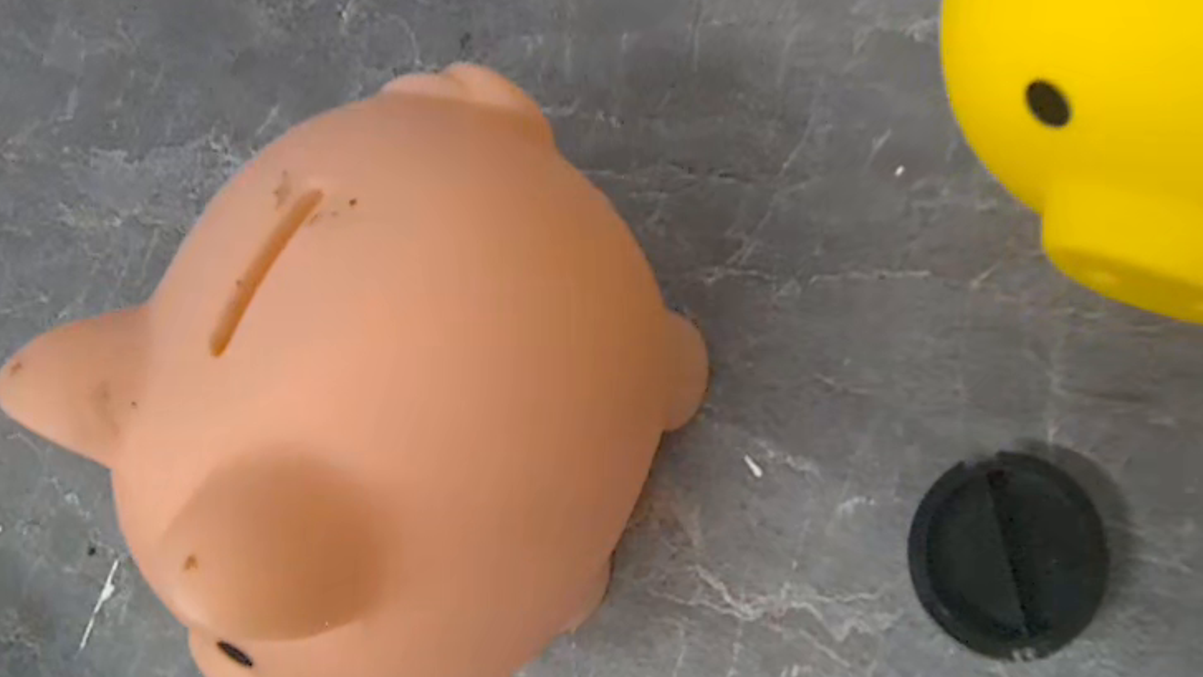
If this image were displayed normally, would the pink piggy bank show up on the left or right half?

left

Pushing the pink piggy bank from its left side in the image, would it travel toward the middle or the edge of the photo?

the middle

